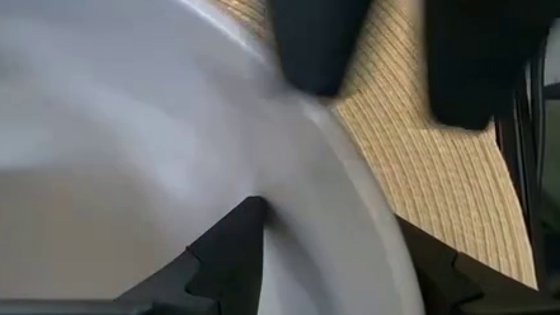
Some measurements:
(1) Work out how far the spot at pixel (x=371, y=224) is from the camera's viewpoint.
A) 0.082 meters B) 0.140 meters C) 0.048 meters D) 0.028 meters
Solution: A
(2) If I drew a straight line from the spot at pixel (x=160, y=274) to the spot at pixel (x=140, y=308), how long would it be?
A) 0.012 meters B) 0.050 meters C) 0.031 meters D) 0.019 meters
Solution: C
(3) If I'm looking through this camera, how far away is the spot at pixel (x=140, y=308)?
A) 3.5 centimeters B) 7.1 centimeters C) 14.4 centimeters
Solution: A
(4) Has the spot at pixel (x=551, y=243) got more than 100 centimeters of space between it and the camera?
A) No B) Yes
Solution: A
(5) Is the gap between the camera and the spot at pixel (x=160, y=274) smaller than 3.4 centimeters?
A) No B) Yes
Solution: A
